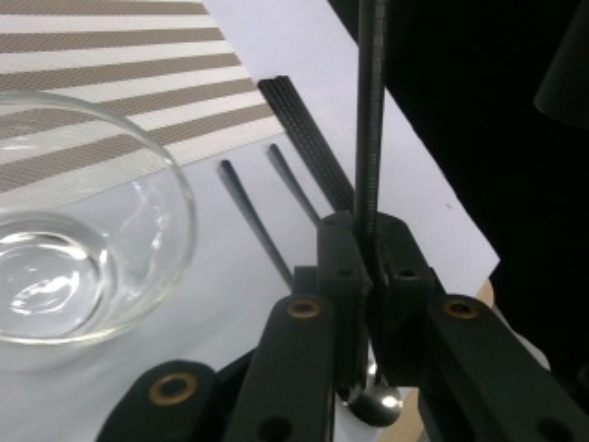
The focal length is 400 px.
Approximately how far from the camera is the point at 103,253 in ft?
0.63

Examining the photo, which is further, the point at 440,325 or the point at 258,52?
the point at 258,52

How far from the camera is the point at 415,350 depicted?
0.262 ft

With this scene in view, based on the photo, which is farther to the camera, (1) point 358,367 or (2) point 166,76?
(2) point 166,76

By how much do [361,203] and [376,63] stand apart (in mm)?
32

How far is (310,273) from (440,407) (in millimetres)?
38

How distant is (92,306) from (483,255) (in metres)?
0.35

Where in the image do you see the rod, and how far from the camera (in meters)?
(370, 118), 0.088 meters

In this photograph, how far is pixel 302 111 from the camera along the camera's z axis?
1.031 feet

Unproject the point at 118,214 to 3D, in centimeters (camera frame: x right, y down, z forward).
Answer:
(-8.7, -0.3, 20.5)

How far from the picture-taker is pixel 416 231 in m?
0.34

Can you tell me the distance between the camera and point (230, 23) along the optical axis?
1.030 ft

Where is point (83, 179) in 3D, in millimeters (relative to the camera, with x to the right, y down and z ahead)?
(-103, -20, 202)

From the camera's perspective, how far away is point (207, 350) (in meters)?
0.20

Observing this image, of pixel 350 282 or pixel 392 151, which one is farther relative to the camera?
pixel 392 151

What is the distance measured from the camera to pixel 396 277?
0.08 m

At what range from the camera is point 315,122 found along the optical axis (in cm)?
32.5

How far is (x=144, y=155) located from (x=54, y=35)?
0.263ft
